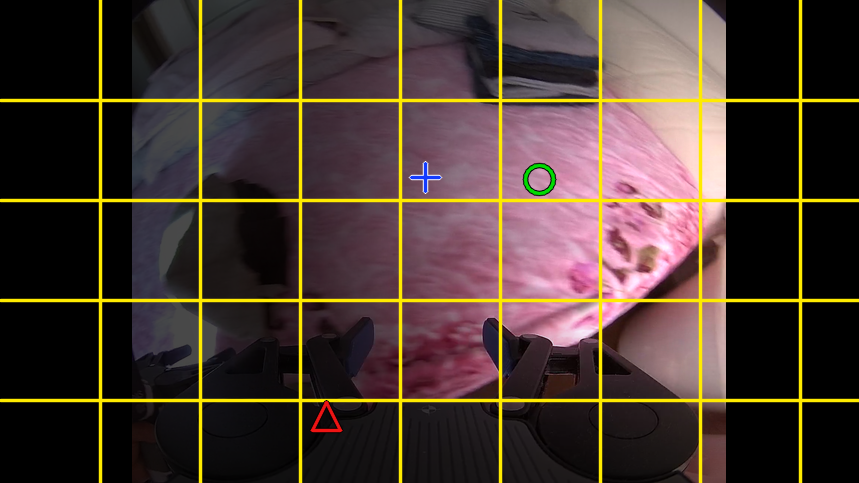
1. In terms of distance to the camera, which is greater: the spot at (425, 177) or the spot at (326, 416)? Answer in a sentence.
Of the two, the spot at (425, 177) and the spot at (326, 416), the farther is the spot at (425, 177).
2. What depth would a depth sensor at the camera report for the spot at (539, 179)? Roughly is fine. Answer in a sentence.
The depth at the spot at (539, 179) is 38 cm.
